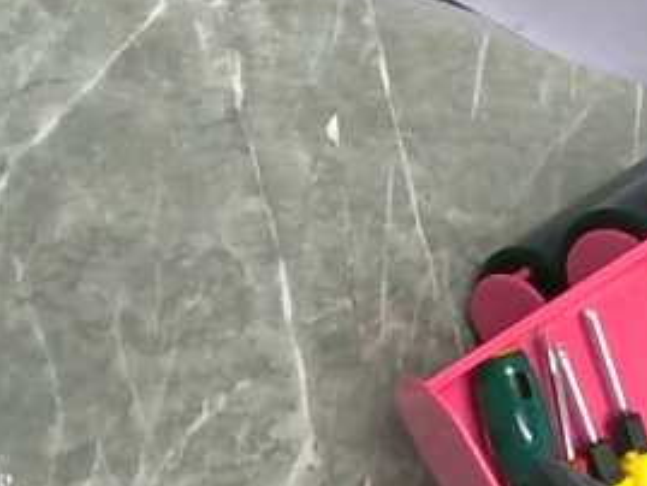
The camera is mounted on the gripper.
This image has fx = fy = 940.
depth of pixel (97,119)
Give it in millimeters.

436mm

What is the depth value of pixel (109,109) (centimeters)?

44.1cm

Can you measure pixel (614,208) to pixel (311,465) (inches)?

7.4in

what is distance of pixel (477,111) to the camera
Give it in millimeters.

586mm

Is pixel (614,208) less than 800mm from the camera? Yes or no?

yes

